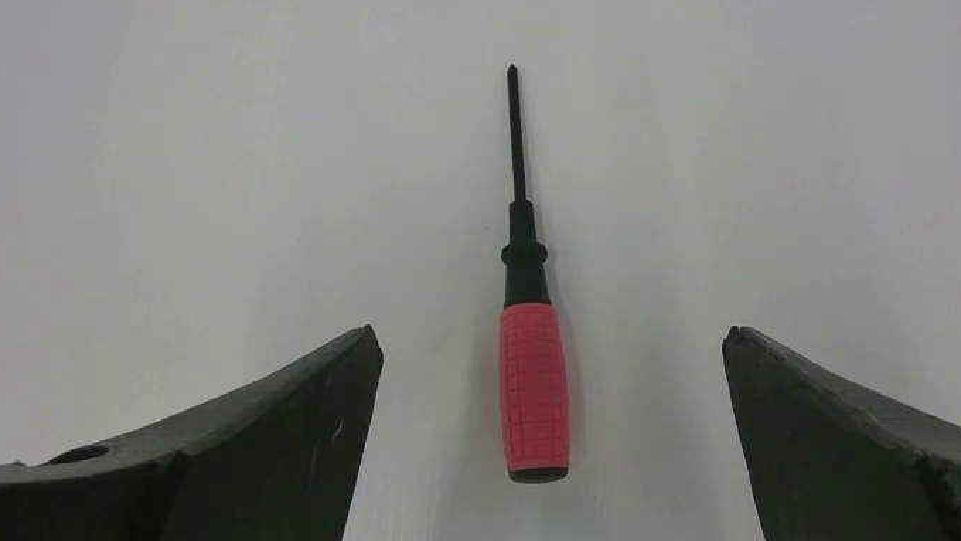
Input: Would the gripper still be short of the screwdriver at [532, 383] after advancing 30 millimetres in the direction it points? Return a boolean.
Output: False
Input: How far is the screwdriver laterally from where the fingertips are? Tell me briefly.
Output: Should be 6 millimetres to the left.
